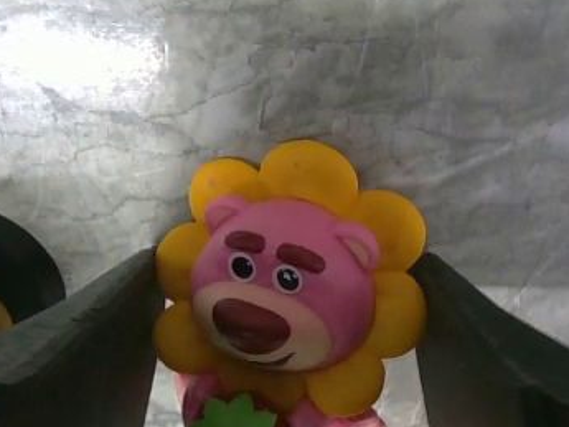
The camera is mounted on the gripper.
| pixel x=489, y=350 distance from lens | 0.087 metres. |
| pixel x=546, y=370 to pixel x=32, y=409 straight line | 0.063 metres. |
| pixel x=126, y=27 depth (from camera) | 0.123 metres. |
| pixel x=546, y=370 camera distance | 0.080 metres. |
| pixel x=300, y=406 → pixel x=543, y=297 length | 0.067 metres. |
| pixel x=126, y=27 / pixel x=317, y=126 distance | 0.042 metres. |
